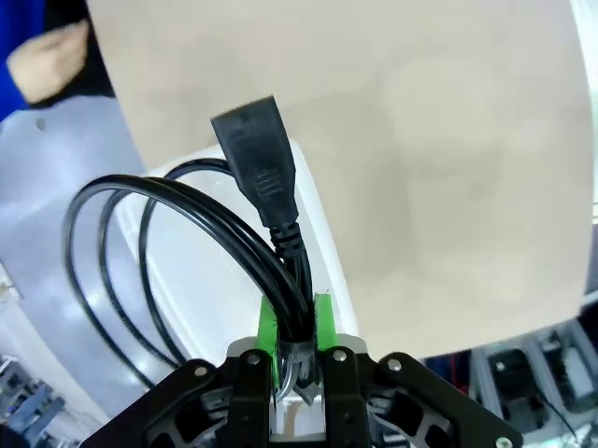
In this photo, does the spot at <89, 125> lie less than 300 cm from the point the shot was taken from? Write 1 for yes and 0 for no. 1
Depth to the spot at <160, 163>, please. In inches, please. 16.6 in
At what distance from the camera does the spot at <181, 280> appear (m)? 0.409 m
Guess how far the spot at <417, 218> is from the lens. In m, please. 0.401 m
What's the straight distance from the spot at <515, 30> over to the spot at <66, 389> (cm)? 412.9 cm
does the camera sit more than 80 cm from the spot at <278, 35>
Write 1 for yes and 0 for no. 0
